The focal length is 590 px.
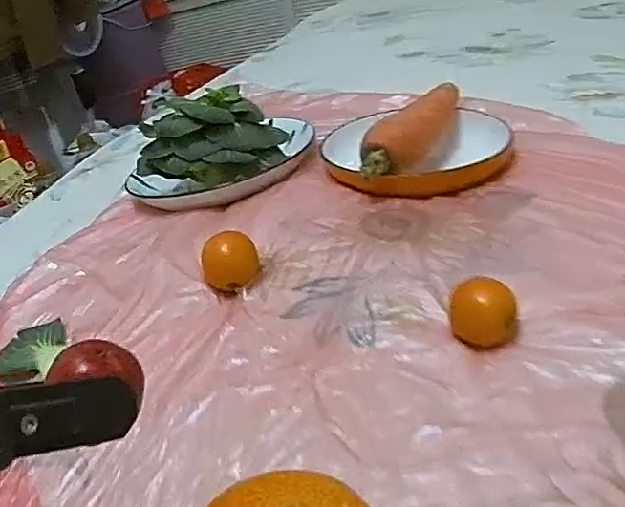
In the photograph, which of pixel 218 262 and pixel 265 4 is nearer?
pixel 218 262

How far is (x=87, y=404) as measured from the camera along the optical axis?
0.477 feet

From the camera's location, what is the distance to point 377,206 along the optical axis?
45.3cm

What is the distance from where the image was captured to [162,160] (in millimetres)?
520

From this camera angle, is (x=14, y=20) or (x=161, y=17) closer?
(x=14, y=20)

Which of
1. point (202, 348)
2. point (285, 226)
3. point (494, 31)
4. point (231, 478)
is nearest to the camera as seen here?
point (231, 478)

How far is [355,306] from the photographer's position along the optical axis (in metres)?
0.349

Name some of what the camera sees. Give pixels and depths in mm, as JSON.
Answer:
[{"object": "red fruit", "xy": [97, 364], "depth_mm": 167}]

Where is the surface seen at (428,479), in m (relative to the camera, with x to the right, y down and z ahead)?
(0.050, 0.094, 0.232)

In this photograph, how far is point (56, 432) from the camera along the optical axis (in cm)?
13.5

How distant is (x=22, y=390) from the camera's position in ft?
0.427

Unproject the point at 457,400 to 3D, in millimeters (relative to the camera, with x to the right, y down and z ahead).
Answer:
(70, 68, 270)

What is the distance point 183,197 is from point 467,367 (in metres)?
0.306

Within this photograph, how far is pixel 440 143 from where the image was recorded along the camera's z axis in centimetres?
50.7

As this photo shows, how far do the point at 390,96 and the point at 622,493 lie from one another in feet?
1.692

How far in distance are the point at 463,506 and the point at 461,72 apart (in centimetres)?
63.4

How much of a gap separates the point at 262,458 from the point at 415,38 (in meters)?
0.829

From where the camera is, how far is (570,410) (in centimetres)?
25.0
